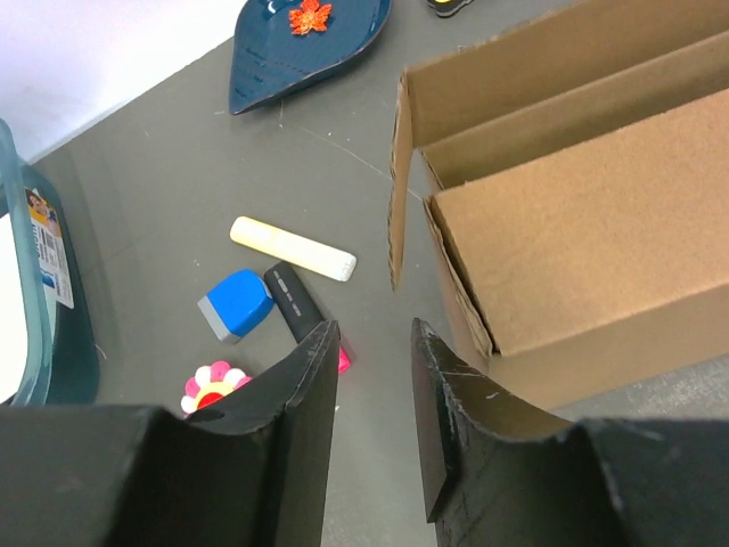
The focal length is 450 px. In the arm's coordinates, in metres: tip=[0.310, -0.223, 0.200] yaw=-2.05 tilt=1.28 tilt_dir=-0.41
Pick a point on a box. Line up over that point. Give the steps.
Box: pixel (581, 202)
Where the gripper would land: (436, 401)
Gap right in the picture ≈ 0.073 m
Gap up in the picture ≈ 0.041 m
Picture right, in the arm's axes = (cos(yaw), sin(yaw)) = (cos(-2.05), sin(-2.05)) = (-0.461, -0.887)
Picture up, in the arm's axes = (-sin(yaw), cos(yaw)) = (0.887, -0.461)
Move = gap right * picture right + gap up * picture up = 0.073 * (-0.461, -0.887) + 0.041 * (0.887, -0.461) = (0.003, -0.084) m
New position = tip + move = (0.310, -0.223) + (0.003, -0.084) = (0.313, -0.307) m
Distance to move = sqrt(0.003^2 + (-0.084)^2) = 0.084 m
Lined up before the move (within 0.02 m)? 0.084 >= 0.02, so no
